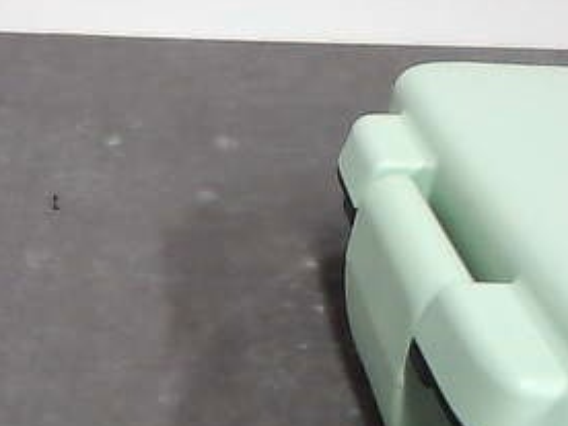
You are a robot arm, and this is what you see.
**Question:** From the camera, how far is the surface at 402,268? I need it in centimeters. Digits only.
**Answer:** 28.9

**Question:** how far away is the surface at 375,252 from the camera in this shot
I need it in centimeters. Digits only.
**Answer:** 31.2

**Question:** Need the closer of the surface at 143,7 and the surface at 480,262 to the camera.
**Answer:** surface at 480,262

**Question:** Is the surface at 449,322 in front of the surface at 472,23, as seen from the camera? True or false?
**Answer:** True.

